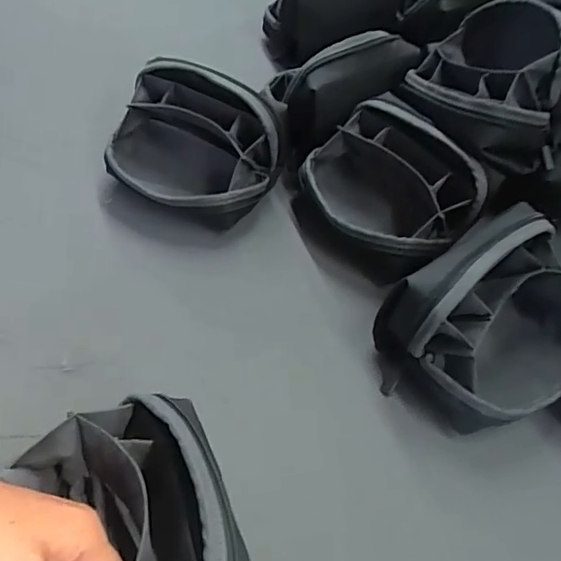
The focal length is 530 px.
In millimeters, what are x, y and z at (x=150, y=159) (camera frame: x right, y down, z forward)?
(-146, -136, 591)

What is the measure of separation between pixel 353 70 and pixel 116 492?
45.4 centimetres

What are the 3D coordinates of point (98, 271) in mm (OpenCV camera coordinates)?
(-178, -9, 520)

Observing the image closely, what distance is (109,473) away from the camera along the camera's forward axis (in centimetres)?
32.6

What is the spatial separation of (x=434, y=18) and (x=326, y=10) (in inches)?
6.00

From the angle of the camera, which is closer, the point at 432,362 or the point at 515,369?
the point at 432,362

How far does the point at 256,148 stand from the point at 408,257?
7.48 inches

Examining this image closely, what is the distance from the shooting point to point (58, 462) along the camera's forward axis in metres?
0.321

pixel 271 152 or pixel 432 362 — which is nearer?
pixel 432 362

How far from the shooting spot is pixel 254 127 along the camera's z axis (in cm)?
52.5

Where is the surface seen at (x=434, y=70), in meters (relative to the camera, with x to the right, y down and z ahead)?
(0.165, -0.226, 0.558)

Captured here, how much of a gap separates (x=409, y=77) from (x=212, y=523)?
0.491 meters

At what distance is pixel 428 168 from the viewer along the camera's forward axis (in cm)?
52.0

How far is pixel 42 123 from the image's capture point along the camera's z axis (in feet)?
3.353

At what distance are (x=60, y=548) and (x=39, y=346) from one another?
0.261 meters

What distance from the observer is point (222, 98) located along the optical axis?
0.538 meters

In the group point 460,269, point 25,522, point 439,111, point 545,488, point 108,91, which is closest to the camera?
point 25,522

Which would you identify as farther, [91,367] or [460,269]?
[91,367]

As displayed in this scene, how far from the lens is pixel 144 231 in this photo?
21.25 inches

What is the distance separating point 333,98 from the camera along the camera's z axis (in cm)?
55.9

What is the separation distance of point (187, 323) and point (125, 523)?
0.619 ft

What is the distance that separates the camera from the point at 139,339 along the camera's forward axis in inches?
18.82

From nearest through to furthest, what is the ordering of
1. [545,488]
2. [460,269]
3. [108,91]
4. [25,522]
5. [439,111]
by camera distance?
[25,522]
[460,269]
[545,488]
[439,111]
[108,91]
